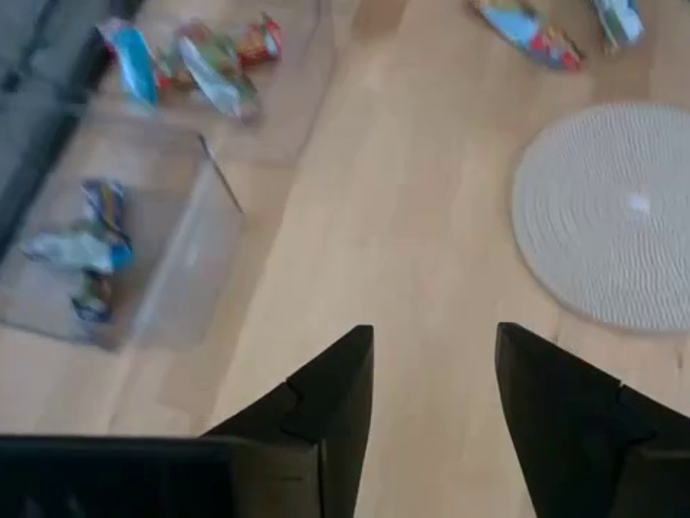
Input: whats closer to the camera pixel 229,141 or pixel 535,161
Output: pixel 535,161
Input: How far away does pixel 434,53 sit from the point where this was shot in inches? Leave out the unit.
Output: 17.2
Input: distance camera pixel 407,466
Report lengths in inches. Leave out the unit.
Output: 12.8
